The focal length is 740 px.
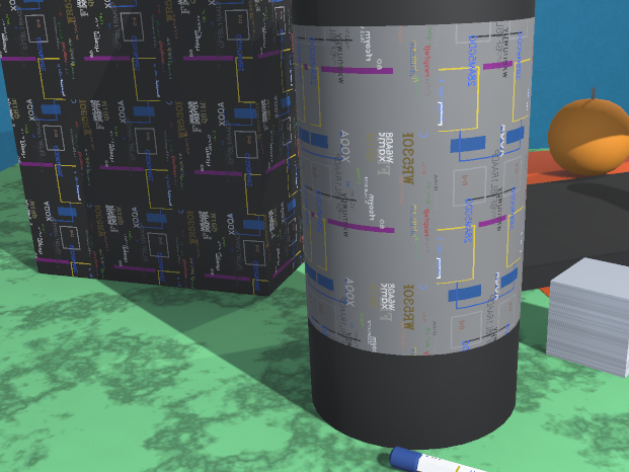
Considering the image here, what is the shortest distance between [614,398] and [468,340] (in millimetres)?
85

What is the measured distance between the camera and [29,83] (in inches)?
17.09

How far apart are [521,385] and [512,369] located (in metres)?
0.034

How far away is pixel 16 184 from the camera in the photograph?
0.709m

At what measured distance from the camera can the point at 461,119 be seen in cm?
23.9

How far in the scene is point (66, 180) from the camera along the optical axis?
0.447 m

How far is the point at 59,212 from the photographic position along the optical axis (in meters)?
0.457

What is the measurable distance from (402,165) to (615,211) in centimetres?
31.7

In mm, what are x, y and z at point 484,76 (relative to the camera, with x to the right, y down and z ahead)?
(55, -52, 238)

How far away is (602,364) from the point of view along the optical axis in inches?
12.80

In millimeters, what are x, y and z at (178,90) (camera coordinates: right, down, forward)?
(-73, -79, 402)

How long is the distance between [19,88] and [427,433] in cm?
31.3

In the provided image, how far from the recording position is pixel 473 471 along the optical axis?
0.829ft

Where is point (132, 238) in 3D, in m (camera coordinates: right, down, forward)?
(-0.108, 0.001, 0.444)

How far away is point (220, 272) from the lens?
431 millimetres

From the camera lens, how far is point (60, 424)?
308 millimetres

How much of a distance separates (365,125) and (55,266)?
296mm
